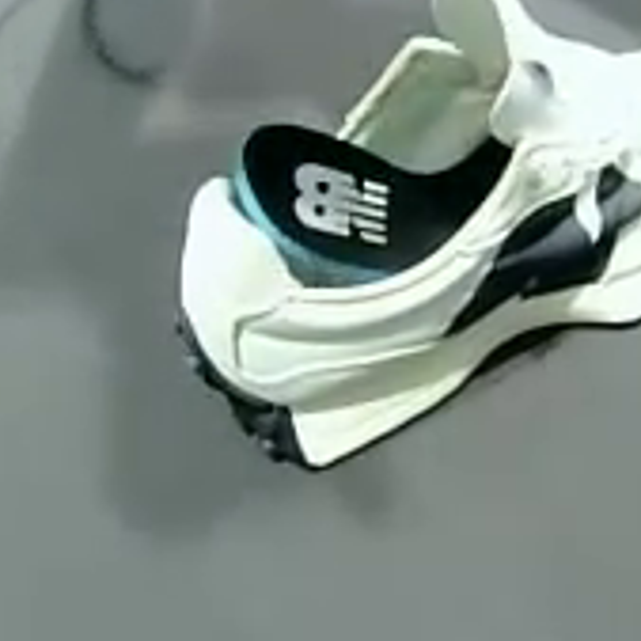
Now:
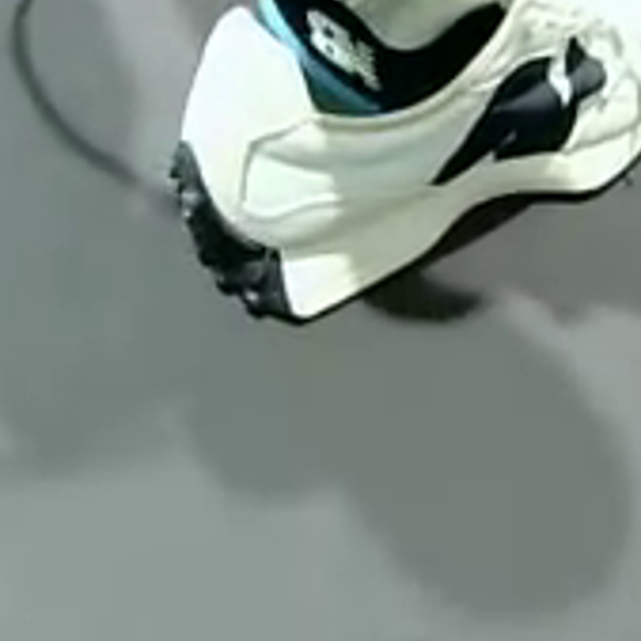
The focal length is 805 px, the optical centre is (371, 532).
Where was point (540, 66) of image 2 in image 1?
[560, 206]
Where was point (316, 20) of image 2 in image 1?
[307, 178]
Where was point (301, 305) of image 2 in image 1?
[315, 455]
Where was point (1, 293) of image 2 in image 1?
[46, 409]
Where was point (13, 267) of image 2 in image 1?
[58, 382]
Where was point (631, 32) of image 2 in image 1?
out of view
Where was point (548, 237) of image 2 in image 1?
[585, 364]
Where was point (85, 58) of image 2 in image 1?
[139, 152]
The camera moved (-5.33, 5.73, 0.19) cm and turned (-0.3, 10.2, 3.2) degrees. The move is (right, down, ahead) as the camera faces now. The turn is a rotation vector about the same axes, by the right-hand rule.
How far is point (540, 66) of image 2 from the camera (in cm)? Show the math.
In image 1: (560, 206)
Lens distortion: too large to triangulate
Depth by eye ≈ 27.3 cm
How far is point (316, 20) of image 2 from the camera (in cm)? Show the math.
In image 1: (307, 178)
Lens distortion: too large to triangulate
Depth by eye ≈ 24.3 cm
